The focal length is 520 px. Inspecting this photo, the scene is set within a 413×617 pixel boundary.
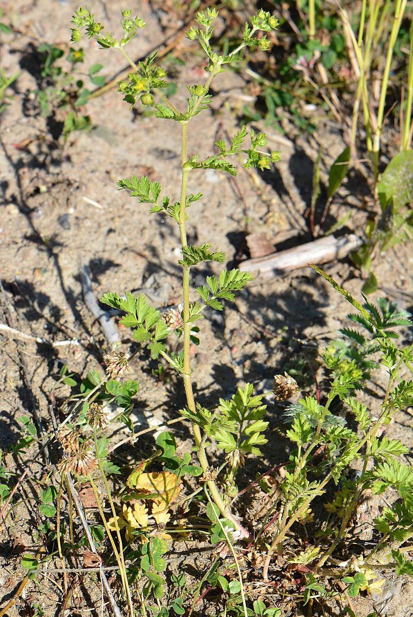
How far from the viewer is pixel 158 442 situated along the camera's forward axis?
2.32 metres

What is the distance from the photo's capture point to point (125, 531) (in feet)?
7.28

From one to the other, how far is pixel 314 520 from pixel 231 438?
0.57 metres

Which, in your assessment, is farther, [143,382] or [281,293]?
[281,293]

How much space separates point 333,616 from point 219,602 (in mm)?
461

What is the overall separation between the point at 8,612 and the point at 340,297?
2.33 m

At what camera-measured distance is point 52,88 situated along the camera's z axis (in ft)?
12.0

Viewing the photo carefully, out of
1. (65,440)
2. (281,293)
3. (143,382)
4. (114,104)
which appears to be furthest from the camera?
(114,104)

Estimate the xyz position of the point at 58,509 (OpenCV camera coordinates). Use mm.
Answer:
(-585, 796, 2057)

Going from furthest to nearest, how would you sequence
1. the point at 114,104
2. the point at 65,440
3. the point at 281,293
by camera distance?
1. the point at 114,104
2. the point at 281,293
3. the point at 65,440

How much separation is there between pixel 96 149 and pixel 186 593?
2788mm

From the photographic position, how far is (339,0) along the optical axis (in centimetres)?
407

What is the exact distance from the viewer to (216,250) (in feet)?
10.8

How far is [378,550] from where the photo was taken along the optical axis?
2000 mm

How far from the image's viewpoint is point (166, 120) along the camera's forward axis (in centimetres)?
384

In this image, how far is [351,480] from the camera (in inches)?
93.7

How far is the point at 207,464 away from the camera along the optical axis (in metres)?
2.21

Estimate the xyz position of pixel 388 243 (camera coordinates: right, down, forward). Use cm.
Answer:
(113, -40, 321)

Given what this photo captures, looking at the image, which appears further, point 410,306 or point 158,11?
point 158,11

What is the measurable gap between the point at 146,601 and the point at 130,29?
2112mm

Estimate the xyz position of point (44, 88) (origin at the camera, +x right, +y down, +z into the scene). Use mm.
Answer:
(-1157, -1570, 3705)

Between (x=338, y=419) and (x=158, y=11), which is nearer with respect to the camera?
(x=338, y=419)

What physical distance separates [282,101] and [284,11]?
2.52 feet
